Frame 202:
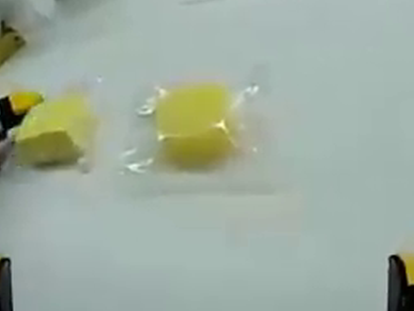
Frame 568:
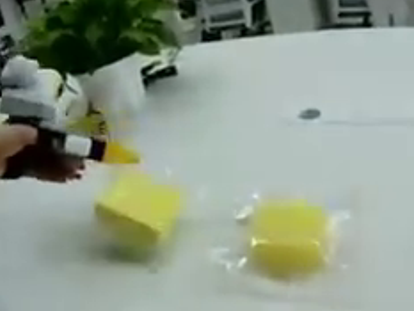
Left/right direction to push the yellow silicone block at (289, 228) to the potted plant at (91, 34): left.
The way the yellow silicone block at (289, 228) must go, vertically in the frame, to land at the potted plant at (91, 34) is up.
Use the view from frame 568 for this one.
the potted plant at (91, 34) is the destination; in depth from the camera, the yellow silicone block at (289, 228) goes farther
